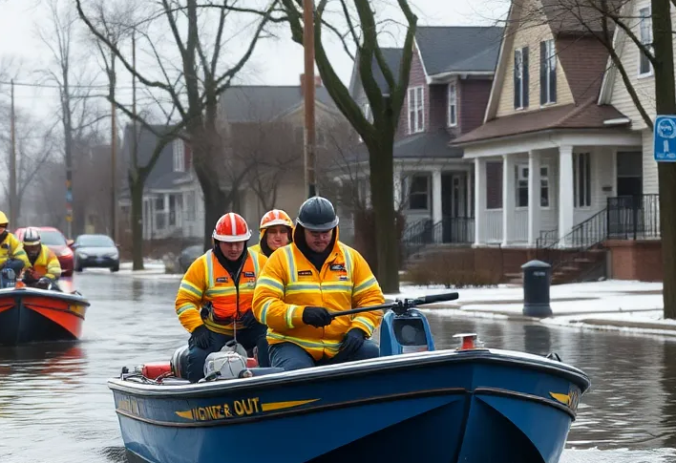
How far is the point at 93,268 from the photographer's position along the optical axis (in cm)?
7155

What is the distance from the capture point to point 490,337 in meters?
26.4

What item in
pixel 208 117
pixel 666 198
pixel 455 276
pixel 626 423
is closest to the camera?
pixel 626 423

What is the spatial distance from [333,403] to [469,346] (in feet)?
3.03

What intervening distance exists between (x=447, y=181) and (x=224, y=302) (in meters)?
50.6

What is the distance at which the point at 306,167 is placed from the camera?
34.9 meters

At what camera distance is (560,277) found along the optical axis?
44.5 m

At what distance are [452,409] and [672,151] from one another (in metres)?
17.9

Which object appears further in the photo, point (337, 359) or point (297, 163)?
point (297, 163)

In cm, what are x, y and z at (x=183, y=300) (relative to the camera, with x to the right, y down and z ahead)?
(-112, 50, 1317)

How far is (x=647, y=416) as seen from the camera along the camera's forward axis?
1582 centimetres

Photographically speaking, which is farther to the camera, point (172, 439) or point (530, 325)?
point (530, 325)

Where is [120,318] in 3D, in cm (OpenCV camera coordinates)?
(-394, 158, 3285)

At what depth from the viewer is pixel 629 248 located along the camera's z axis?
43289 mm

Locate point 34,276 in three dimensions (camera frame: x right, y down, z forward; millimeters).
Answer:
(-4332, 640, 25833)

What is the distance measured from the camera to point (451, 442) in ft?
34.9

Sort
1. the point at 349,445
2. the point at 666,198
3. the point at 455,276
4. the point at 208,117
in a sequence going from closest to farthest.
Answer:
the point at 349,445 < the point at 666,198 < the point at 455,276 < the point at 208,117

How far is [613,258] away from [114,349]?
22.0m

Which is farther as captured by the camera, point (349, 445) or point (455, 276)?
point (455, 276)

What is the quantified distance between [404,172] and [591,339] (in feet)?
114

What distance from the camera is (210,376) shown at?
11.7 metres

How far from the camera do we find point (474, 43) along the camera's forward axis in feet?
229

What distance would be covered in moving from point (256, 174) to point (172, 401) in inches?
2367
